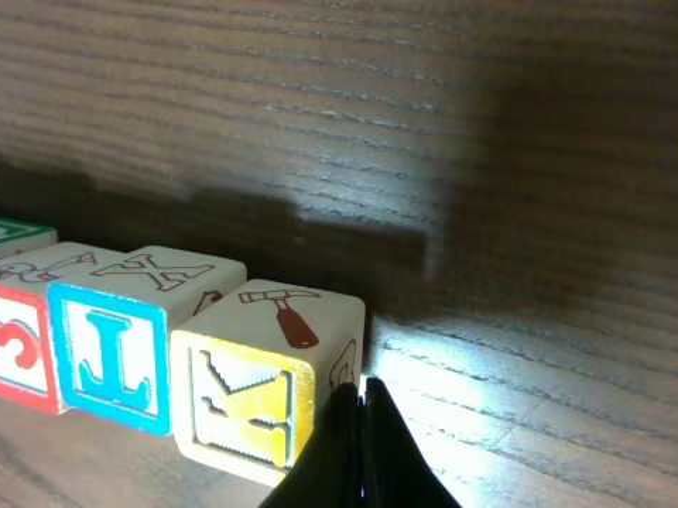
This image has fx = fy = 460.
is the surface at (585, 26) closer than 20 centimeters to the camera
Yes
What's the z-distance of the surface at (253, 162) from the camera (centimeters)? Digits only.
11.0
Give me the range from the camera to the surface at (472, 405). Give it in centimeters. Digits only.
11.0
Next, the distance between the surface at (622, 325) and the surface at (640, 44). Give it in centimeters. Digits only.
5.5
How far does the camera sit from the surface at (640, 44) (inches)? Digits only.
3.2
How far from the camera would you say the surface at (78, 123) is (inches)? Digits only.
4.8
